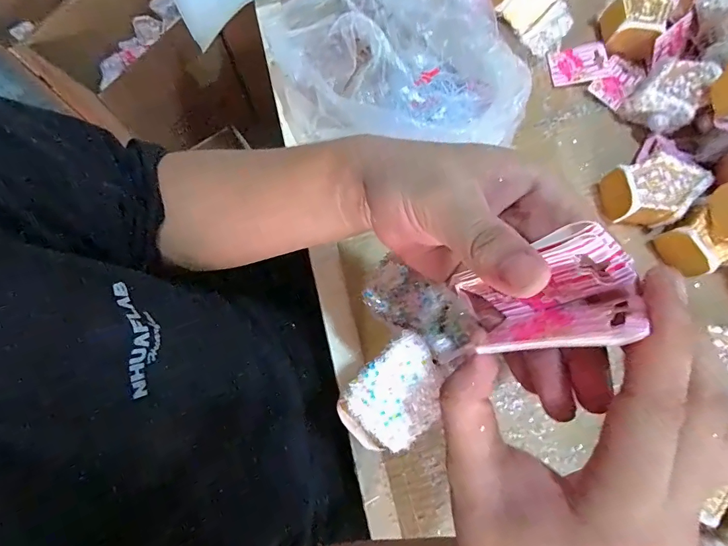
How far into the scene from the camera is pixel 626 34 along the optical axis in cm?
43.1

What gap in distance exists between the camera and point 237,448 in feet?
1.122

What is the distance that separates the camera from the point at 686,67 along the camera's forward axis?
0.406 metres

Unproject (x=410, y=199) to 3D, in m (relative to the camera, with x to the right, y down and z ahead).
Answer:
(0.021, -0.033, 0.180)

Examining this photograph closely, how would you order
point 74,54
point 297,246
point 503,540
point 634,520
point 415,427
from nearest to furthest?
1. point 634,520
2. point 503,540
3. point 415,427
4. point 297,246
5. point 74,54

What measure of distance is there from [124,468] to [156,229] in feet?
0.592

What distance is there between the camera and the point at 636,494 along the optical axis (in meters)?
0.129

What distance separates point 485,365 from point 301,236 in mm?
167

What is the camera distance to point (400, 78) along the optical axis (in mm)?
437

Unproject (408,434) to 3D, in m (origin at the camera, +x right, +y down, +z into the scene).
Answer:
(0.024, 0.090, 0.222)

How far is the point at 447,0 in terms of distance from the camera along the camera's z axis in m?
0.432

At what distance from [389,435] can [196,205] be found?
0.208m

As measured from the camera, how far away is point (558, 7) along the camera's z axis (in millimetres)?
404

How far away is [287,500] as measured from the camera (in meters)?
0.340

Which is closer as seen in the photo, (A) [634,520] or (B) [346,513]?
(A) [634,520]

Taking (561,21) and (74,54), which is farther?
(74,54)

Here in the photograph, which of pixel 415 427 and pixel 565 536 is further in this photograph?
pixel 415 427

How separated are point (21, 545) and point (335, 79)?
467 millimetres

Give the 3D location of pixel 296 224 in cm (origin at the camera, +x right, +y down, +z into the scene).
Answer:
(-4.8, -3.4, 28.1)

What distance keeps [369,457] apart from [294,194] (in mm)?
252

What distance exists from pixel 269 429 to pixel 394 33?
1.498ft

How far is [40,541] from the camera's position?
0.260 m

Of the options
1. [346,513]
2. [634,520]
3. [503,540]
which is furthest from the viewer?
[346,513]
